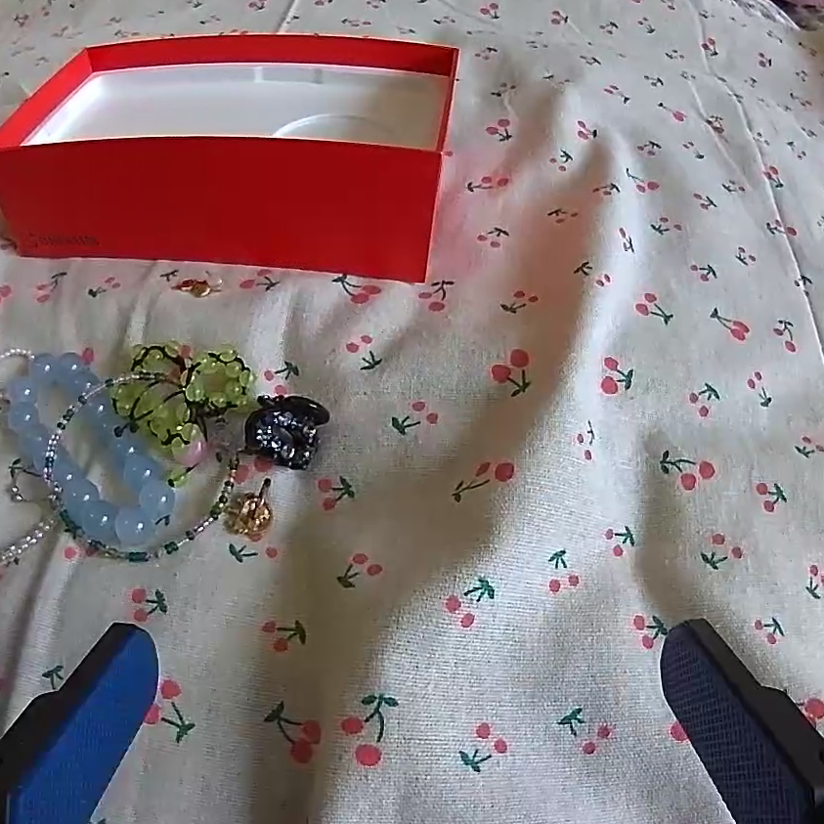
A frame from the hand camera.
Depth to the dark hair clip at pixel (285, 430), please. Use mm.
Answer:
roughly 175 mm
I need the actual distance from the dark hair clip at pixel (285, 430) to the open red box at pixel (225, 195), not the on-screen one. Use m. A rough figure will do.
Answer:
roughly 0.09 m
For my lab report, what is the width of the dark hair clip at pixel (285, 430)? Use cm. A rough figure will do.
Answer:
roughly 2 cm
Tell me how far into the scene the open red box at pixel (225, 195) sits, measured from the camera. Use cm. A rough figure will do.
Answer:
roughly 18 cm
